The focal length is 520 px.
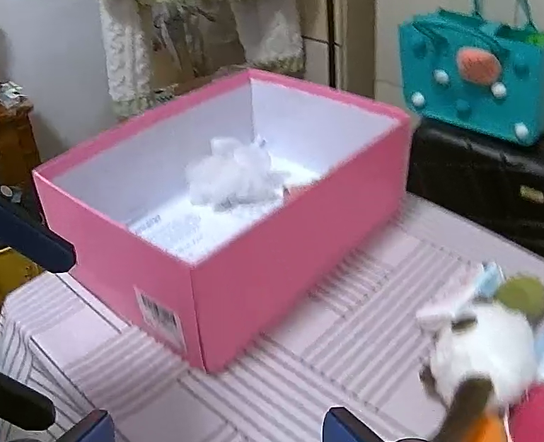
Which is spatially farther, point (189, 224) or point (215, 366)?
point (189, 224)

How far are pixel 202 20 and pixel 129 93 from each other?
0.56m

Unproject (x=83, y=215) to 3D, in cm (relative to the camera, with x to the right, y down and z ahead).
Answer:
(-13.7, -0.6, 37.1)

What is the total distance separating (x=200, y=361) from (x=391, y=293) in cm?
17.9

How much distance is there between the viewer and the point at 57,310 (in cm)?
43.3

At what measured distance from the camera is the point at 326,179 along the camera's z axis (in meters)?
0.39

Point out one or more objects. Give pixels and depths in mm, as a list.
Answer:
- white fluffy wad (235, 172): 535 mm

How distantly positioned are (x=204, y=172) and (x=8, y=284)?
1.04 meters

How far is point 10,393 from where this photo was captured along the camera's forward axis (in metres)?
0.16

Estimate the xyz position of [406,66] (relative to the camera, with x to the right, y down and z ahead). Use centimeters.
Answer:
(27.4, -31.8, 101.6)

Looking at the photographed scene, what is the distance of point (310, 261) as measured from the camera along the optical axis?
0.42m

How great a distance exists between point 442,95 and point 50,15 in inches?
50.98

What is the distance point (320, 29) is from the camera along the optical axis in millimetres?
1472

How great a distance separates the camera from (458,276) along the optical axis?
42.7cm

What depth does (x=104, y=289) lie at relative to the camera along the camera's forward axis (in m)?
0.42

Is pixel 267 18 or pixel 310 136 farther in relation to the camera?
pixel 267 18

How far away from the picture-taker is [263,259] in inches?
14.41

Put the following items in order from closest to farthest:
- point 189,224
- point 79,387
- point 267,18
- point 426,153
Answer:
point 79,387 < point 189,224 < point 426,153 < point 267,18
